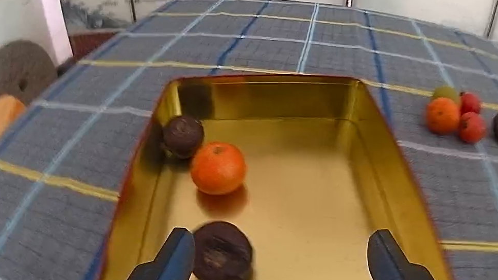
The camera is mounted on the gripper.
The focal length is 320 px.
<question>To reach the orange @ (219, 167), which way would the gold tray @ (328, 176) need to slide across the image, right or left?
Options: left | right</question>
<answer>left</answer>
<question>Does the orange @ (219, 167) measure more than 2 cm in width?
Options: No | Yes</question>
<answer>Yes</answer>
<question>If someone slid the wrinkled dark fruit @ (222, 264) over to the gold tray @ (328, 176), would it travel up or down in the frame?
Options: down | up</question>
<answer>up</answer>
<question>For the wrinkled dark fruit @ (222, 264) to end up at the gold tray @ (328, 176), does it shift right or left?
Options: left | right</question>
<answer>right</answer>
